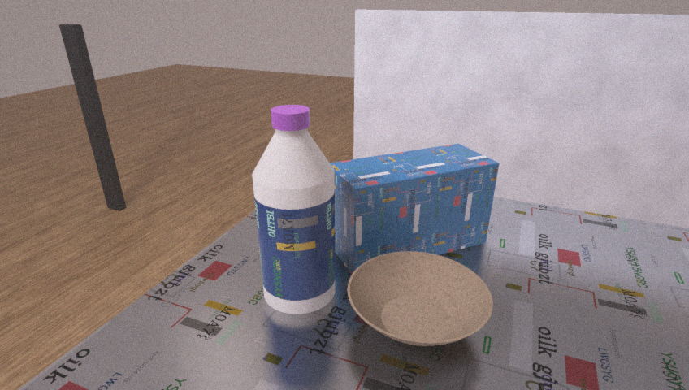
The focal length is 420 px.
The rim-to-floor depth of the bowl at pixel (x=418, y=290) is 2.9 centimeters.
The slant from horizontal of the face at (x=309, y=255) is 90 degrees.
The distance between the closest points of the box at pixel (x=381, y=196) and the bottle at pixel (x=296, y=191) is 2.1 centimeters.
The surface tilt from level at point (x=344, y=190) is 90 degrees.
